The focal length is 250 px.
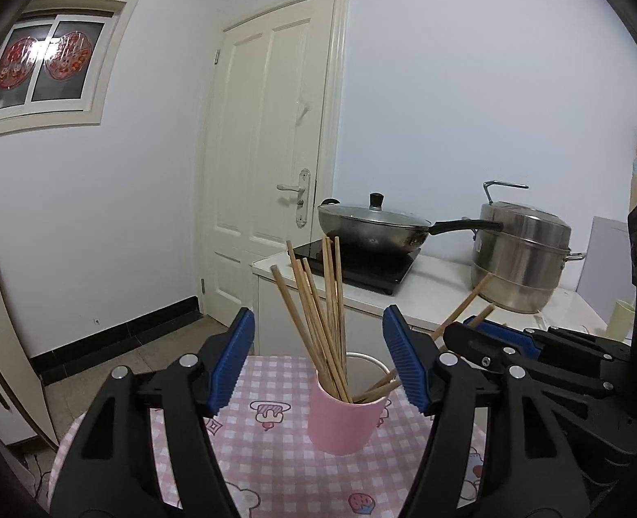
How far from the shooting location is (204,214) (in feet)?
4.748

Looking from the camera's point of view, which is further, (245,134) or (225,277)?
(225,277)

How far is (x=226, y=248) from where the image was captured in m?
1.404

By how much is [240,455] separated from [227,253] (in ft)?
4.266

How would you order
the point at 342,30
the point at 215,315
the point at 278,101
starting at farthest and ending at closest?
the point at 215,315 → the point at 278,101 → the point at 342,30

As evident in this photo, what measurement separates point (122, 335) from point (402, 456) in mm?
1647

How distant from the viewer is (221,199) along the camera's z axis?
52.74 inches

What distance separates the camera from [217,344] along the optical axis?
0.092 meters

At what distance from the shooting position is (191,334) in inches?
56.67

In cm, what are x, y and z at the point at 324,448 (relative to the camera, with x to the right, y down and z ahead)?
(0.7, 22.0, 23.2)

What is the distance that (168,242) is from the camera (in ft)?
4.577

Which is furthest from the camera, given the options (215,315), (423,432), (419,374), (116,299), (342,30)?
(215,315)

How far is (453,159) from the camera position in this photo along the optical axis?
2.407 ft

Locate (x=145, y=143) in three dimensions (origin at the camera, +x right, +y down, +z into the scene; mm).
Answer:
(-987, -640, 1070)

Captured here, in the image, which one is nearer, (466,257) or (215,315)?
(466,257)

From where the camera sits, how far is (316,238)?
1.078 m

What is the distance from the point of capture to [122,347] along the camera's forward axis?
1117 millimetres

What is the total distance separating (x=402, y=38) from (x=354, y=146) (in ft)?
1.741

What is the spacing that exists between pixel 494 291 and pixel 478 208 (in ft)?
1.218

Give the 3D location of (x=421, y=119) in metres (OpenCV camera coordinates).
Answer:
(0.369, -0.496, 0.751)

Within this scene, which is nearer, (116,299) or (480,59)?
(480,59)

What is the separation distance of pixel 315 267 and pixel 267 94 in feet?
3.196

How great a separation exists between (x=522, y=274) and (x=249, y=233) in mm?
1194
